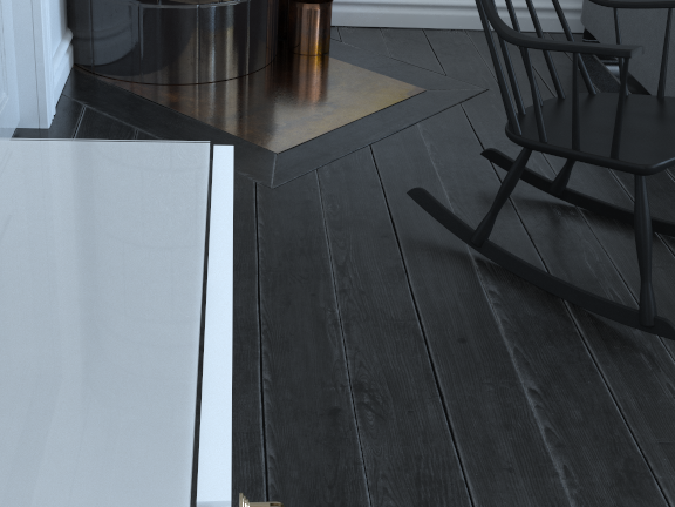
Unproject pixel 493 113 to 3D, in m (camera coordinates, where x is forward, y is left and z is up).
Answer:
(3.33, -0.51, 0.46)

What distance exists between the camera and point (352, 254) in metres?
2.50

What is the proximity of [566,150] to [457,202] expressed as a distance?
576mm

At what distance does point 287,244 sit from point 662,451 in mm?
997

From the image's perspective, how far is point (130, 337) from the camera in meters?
9.89

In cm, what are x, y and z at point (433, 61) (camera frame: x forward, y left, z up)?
(373, -35, 70)

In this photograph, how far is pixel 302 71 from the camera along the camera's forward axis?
3.56 meters

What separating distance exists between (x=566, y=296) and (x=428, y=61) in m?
1.59

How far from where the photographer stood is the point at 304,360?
6.97ft

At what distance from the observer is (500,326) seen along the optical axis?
227 cm

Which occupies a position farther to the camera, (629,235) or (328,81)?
(328,81)

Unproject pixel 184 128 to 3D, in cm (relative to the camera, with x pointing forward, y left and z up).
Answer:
(308, 46, 37)

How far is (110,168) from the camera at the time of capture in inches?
405

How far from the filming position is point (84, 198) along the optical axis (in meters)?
10.2

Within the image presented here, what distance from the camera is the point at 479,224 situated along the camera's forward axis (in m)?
2.49

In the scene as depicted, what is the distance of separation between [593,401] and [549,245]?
610 millimetres

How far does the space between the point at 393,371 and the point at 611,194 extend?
1.07m

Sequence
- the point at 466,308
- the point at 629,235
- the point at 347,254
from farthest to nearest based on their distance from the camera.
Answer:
the point at 629,235 > the point at 347,254 > the point at 466,308

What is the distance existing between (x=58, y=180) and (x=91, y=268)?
948 millimetres

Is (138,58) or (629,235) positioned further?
(138,58)

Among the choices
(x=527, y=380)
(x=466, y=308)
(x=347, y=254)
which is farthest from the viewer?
(x=347, y=254)

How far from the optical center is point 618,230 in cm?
268

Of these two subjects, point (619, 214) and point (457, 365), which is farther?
point (619, 214)
